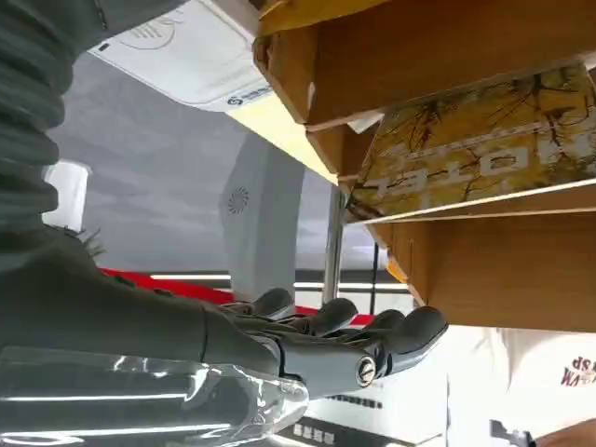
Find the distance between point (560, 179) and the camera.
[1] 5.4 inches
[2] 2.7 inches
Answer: 2
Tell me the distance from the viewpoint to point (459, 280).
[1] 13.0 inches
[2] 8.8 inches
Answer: 2
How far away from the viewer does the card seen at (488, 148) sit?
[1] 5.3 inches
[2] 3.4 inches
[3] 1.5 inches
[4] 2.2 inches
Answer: 2
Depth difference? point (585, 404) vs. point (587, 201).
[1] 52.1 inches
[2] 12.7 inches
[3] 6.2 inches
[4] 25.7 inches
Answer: 4
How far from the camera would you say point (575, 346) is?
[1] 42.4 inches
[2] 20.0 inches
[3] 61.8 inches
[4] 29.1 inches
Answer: 4
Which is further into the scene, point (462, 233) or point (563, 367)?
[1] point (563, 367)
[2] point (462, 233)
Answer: 1
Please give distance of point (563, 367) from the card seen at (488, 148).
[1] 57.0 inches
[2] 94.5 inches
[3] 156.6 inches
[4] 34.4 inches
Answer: 4
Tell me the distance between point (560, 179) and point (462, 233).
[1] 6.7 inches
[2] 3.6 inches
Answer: 1
